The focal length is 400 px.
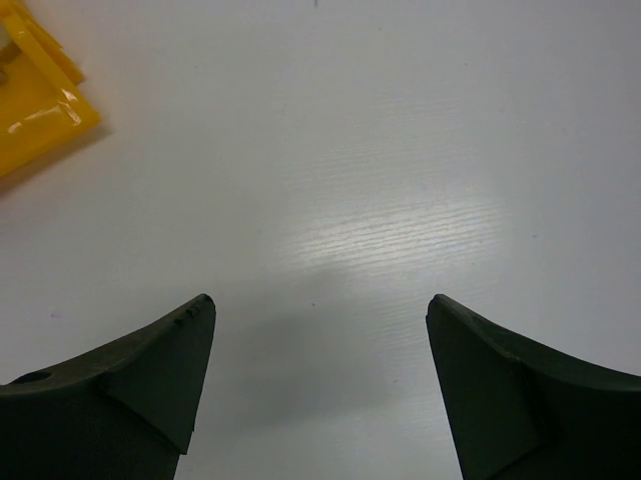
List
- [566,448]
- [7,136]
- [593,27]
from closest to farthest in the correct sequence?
[566,448]
[7,136]
[593,27]

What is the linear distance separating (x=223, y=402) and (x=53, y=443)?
0.827ft

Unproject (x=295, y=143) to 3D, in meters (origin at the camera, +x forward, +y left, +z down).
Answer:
(0.307, 0.023, -0.077)

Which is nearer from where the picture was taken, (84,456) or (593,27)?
(84,456)

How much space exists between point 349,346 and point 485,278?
0.116 metres

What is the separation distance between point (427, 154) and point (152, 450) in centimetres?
27.1

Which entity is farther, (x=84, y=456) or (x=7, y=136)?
(x=7, y=136)

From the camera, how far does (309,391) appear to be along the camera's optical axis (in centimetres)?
29.4

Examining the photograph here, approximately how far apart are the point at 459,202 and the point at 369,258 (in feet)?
0.270

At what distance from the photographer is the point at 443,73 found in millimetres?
311

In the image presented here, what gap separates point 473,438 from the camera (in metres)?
0.104

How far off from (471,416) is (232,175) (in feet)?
0.818

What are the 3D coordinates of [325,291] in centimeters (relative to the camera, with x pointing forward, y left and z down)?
(29.9, 0.0, 3.7)

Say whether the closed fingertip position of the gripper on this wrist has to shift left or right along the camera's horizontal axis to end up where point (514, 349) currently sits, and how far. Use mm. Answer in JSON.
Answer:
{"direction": "right", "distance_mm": 46}

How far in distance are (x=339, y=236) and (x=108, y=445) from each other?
0.236m

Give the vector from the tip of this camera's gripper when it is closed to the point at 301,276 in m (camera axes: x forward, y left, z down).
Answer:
(0.151, 0.016, 0.002)

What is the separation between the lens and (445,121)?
30.8cm

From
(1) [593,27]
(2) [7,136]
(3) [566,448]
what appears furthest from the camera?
(1) [593,27]

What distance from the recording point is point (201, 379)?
0.133 metres

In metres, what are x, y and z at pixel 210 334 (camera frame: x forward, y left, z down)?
(0.144, 0.042, 0.034)

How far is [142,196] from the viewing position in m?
0.304

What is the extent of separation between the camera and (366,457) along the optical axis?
11.47 inches

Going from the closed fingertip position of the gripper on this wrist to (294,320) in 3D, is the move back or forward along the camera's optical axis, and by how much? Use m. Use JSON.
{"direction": "forward", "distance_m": 0.149}

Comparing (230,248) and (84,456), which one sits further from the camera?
(230,248)

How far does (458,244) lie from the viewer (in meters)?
0.301

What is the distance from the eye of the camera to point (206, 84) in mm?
311

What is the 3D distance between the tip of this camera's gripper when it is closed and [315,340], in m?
0.157
